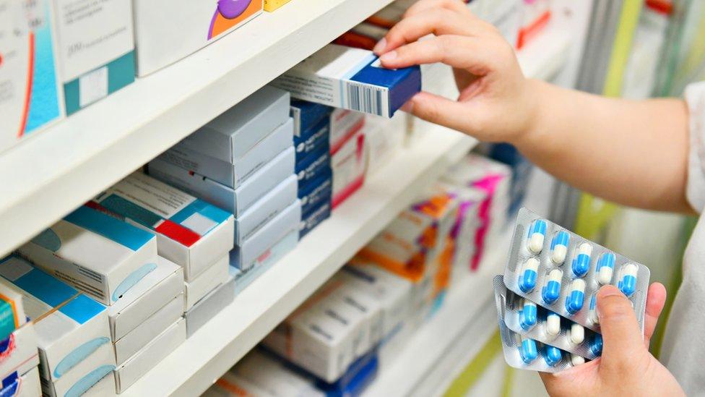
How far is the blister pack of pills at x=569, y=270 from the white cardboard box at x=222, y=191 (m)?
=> 0.241 metres
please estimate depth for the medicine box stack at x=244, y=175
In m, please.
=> 0.826 metres
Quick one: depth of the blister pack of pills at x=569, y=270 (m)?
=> 0.788 metres
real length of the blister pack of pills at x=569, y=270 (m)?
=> 0.095 metres
